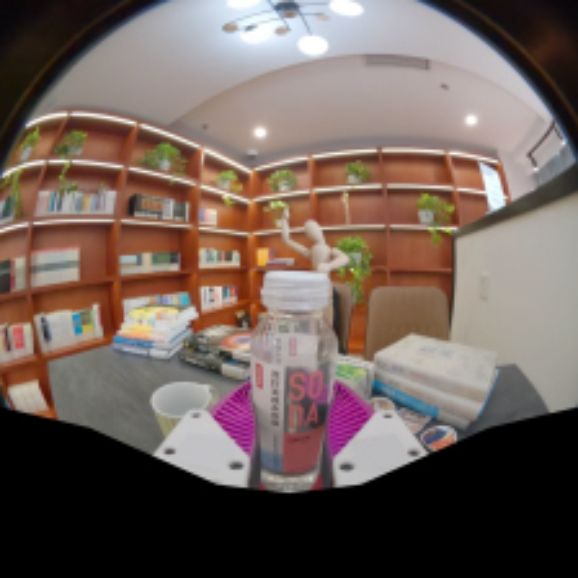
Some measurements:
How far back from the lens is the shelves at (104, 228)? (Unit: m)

1.19

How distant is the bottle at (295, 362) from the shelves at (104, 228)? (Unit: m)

1.83

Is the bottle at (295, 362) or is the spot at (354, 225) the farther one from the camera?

spot at (354, 225)

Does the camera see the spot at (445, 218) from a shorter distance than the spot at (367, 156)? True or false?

true

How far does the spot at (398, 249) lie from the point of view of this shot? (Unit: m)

2.01

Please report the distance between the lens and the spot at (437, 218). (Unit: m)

1.69

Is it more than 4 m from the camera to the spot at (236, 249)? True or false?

false

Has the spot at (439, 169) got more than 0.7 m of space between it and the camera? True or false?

true

